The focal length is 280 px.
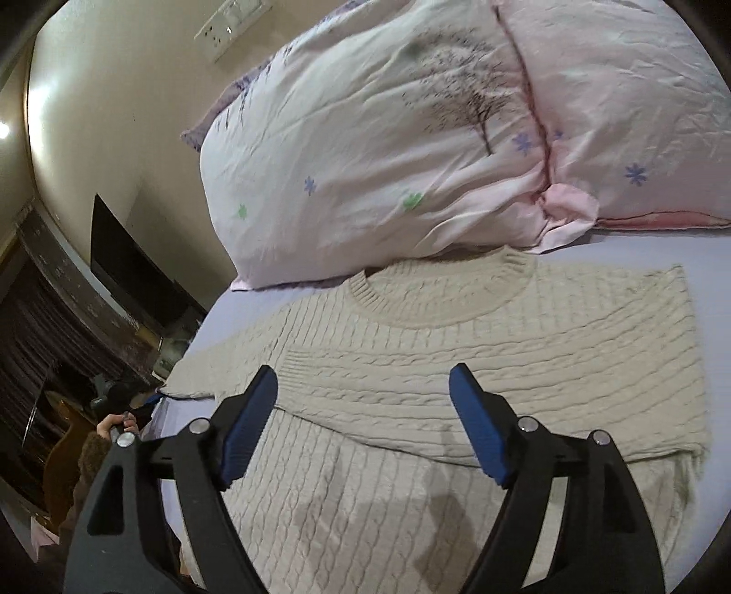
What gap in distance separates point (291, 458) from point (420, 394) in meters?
0.129

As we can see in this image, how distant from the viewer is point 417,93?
0.646 ft

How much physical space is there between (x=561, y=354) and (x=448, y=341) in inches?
3.64

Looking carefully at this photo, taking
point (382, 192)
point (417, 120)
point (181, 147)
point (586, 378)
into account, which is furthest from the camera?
point (181, 147)

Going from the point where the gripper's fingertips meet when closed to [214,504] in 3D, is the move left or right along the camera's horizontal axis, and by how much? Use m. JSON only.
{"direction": "left", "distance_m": 0.034}

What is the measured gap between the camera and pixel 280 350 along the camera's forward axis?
32.8cm

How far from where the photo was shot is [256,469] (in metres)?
0.221

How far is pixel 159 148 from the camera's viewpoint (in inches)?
19.58

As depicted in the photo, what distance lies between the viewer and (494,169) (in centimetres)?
21.7

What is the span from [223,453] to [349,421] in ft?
0.541

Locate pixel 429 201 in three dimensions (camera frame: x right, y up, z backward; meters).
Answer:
(0.063, 0.094, -0.247)

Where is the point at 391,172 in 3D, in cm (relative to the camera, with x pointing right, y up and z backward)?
(2.8, 12.3, -24.6)

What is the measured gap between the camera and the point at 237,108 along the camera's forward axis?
10.92 inches

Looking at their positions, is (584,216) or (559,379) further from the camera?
(584,216)

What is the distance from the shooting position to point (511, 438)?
0.218ft

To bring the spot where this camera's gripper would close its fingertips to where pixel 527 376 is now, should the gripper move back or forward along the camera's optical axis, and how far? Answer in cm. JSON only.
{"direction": "forward", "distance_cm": 3.1}

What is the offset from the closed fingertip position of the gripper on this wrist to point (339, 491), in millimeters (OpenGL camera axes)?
(-18, -106, -45)

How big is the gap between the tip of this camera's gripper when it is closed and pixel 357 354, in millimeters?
135

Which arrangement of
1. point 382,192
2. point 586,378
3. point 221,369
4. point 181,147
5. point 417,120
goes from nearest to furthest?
point 586,378, point 417,120, point 382,192, point 221,369, point 181,147

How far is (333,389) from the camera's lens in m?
0.250

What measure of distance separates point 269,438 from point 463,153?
0.329 metres

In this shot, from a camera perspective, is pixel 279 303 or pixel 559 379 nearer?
pixel 559 379

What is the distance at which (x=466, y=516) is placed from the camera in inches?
4.58

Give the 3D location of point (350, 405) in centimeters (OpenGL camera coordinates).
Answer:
(-1.0, -8.8, -22.7)

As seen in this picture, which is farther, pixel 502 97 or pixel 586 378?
pixel 502 97

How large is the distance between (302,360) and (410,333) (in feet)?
0.408

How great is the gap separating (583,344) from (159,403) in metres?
0.622
